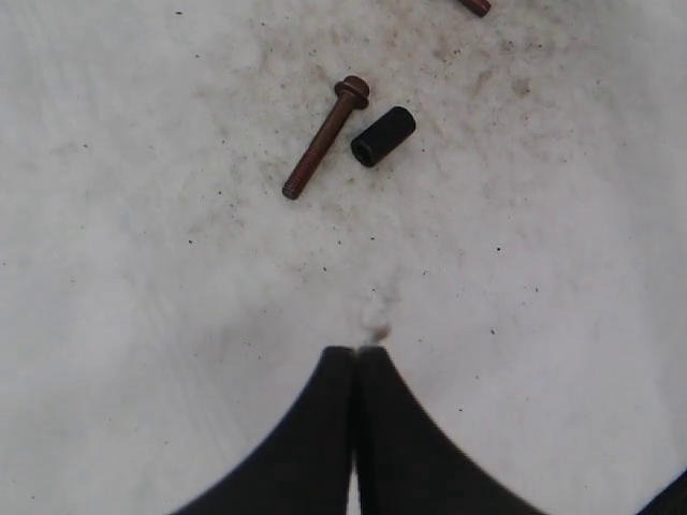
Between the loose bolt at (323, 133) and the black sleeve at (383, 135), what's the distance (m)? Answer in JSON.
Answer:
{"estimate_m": 0.032}
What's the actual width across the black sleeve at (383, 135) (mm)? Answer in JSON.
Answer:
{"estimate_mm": 17}
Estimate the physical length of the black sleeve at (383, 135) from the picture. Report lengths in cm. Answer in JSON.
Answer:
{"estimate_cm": 3.8}
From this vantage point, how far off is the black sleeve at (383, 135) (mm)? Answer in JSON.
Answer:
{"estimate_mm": 278}
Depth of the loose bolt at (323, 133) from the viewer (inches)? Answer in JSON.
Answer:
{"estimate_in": 10.8}
